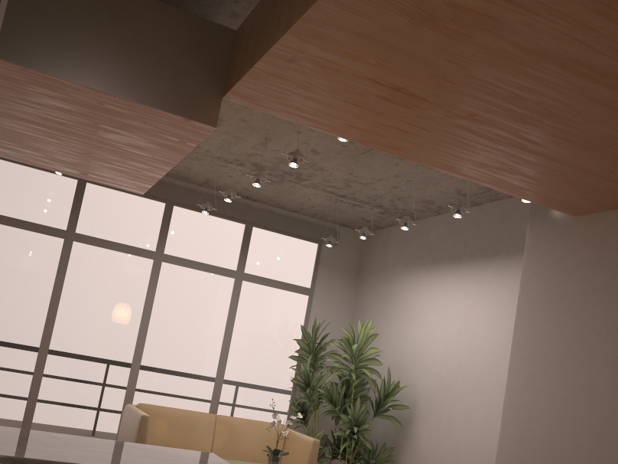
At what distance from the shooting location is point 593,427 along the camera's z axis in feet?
13.5

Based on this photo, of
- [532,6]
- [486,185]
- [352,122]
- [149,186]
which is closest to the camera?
[532,6]

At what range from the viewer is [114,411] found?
24.5 ft

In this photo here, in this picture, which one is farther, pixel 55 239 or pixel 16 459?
pixel 55 239

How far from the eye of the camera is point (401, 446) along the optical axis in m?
7.10

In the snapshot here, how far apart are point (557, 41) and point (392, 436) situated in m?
5.52

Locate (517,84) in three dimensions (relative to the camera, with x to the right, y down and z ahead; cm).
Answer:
(91, -64, 302)

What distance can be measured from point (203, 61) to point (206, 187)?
455 centimetres

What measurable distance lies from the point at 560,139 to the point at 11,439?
9.77 feet

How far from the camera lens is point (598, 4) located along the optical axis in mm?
2368

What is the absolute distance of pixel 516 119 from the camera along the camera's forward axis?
3.36m

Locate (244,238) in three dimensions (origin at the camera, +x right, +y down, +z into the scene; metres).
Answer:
(-0.80, 0.08, 8.38)

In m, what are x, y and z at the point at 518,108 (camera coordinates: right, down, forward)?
(0.98, -0.58, 3.25)

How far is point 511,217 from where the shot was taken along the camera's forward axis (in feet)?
21.2

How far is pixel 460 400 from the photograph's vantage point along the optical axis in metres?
6.42

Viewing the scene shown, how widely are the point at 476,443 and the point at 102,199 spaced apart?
15.8ft

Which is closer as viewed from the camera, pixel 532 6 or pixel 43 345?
pixel 532 6

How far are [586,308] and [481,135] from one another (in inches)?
61.1

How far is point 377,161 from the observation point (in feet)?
20.3

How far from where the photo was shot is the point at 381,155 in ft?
19.7

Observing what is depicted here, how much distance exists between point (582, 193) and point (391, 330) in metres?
3.96

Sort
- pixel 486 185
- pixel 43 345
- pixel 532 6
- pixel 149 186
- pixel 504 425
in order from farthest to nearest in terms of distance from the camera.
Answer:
pixel 43 345 → pixel 149 186 → pixel 504 425 → pixel 486 185 → pixel 532 6

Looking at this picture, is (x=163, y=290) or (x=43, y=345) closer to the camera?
(x=43, y=345)
